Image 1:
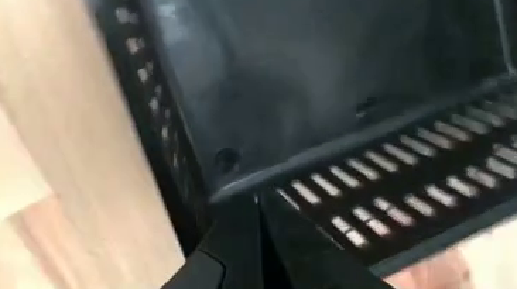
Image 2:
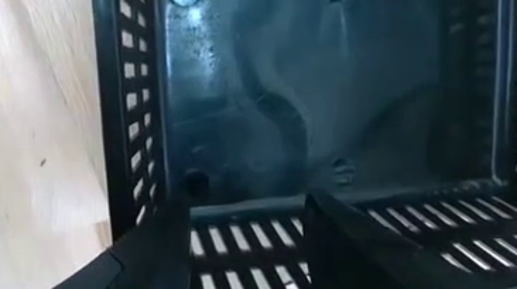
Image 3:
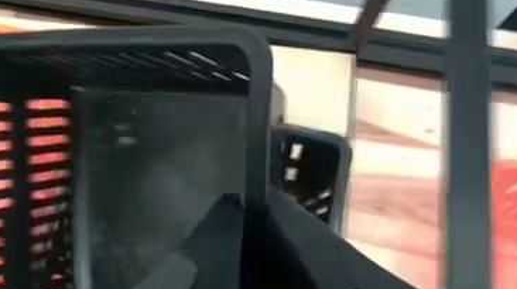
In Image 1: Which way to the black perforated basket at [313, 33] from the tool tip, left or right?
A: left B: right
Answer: B
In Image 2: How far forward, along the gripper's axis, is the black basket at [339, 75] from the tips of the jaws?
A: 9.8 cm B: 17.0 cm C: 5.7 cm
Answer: A
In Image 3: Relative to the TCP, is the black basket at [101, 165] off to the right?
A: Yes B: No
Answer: B
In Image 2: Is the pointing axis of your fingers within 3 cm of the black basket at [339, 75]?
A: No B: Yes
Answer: A
